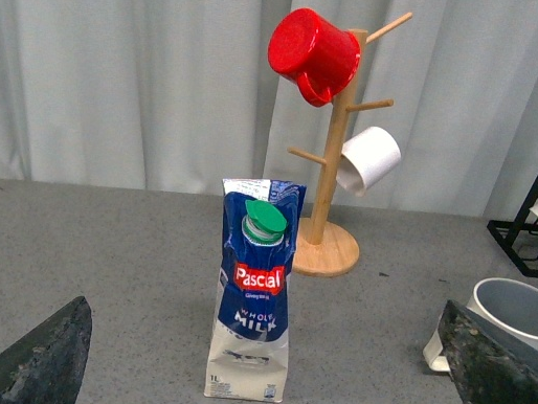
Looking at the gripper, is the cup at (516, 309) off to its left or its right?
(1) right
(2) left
1
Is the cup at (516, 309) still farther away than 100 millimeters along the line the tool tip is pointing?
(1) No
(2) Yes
2
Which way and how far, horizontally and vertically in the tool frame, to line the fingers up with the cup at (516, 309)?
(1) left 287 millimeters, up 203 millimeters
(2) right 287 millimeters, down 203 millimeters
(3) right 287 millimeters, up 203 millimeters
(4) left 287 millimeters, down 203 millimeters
2
